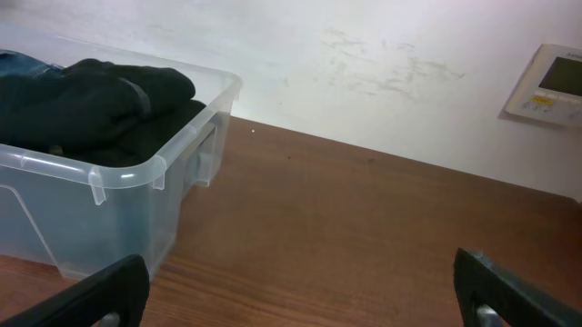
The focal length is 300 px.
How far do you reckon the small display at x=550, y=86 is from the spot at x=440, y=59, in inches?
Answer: The distance separating the small display at x=550, y=86 and the spot at x=440, y=59 is roughly 7.5in.
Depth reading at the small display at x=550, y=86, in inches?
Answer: Looking through the camera, the small display at x=550, y=86 is about 19.9in away.
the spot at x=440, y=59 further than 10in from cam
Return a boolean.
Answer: true
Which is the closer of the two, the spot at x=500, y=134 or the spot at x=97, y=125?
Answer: Between the spot at x=500, y=134 and the spot at x=97, y=125, the one closer to the camera is the spot at x=97, y=125.
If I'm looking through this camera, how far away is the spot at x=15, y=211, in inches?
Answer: The distance between the lens and the spot at x=15, y=211 is 8.6in.
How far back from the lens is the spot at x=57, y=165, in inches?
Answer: The camera is separated from the spot at x=57, y=165 by 7.0in.
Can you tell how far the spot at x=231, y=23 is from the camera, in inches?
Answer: Relative to the camera, the spot at x=231, y=23 sits at a depth of 21.9in.
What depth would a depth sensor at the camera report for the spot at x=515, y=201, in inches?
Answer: From the viewpoint of this photo, the spot at x=515, y=201 is 22.0in away.
